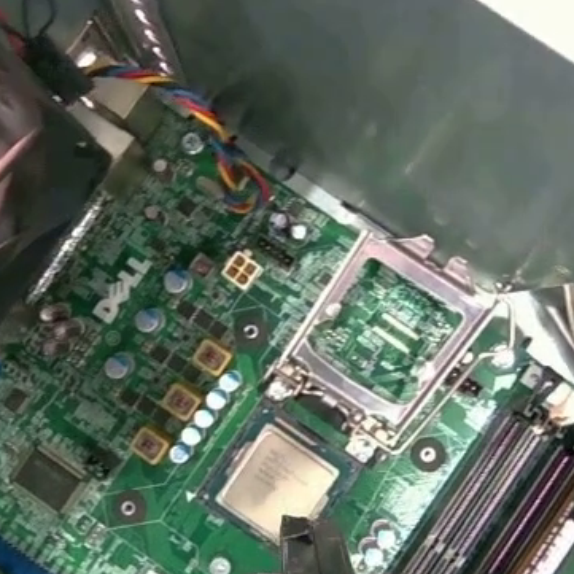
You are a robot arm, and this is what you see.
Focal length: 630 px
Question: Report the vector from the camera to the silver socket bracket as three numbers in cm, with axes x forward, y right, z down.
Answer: 22.2, 3.6, 1.0

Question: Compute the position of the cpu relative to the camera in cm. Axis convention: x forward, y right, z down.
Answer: 21.5, 0.1, 6.2

